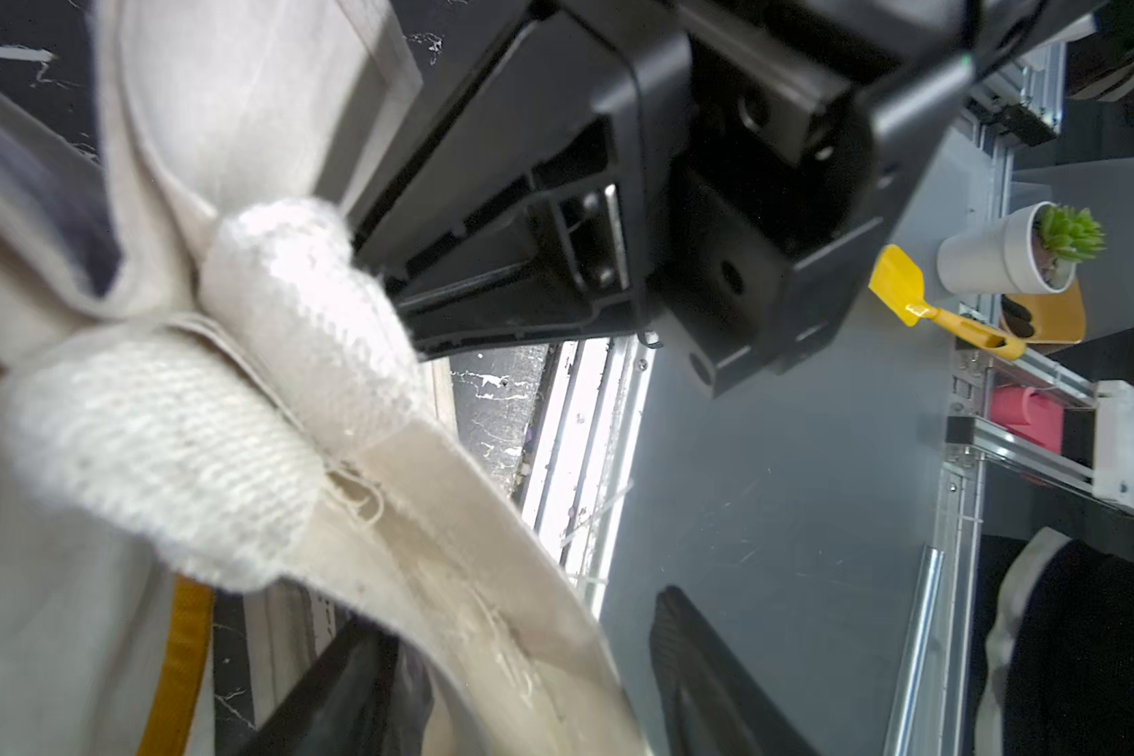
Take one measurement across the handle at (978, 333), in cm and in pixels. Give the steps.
Real size ≈ 11.3 cm
Opposite edges: (935, 315), (1022, 353)
Size in pixels = √((1022 - 935)² + (353 - 315)²) = 95 px
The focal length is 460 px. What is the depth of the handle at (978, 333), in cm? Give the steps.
Depth = focal length · real size / size in pixels = 460 · 11.3 / 95 = 54.7 cm
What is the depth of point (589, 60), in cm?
7.0
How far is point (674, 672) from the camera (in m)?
0.085
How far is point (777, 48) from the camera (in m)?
0.063
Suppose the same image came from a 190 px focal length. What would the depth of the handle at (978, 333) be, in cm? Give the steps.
Depth = focal length · real size / size in pixels = 190 · 11.3 / 95 = 22.6 cm
